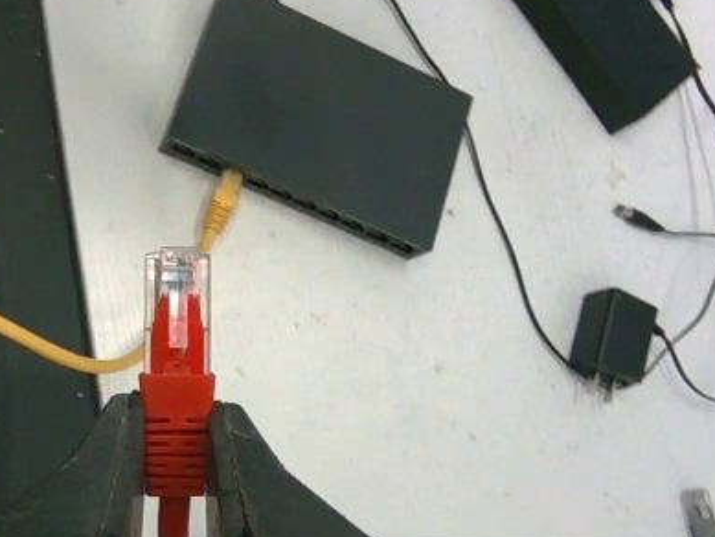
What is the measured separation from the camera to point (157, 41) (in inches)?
17.08

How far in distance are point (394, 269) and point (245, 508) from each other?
38.8cm

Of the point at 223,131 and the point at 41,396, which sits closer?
the point at 41,396

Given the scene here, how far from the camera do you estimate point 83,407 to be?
377 mm

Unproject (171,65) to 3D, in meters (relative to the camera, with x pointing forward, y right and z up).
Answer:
(0.435, -0.103, 0.112)

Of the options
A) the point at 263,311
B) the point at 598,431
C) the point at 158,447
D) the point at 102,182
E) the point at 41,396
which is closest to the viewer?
the point at 158,447

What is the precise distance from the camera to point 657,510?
0.520m

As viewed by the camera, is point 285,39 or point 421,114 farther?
point 421,114

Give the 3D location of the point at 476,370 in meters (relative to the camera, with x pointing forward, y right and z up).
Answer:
(0.483, 0.066, -0.060)

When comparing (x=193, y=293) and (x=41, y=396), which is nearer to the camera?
(x=193, y=293)

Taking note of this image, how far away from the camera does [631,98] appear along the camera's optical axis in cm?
54.1

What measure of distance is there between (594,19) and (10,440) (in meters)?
0.431

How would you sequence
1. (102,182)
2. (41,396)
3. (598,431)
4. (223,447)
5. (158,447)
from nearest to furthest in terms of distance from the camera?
(223,447) → (158,447) → (41,396) → (102,182) → (598,431)

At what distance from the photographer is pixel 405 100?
0.468 metres

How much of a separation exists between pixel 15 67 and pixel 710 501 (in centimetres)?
48.1

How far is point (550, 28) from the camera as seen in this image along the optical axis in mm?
546

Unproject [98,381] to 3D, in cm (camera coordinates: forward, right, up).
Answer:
(38.3, -13.0, -5.7)

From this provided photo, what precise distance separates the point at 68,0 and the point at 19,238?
13.5 centimetres

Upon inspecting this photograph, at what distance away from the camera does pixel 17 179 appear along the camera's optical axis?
38.3 centimetres

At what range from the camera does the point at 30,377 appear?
36.7 cm

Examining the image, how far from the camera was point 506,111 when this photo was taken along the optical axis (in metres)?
0.529

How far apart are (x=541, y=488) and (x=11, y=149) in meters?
0.352

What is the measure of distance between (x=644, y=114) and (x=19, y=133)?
37.8 cm
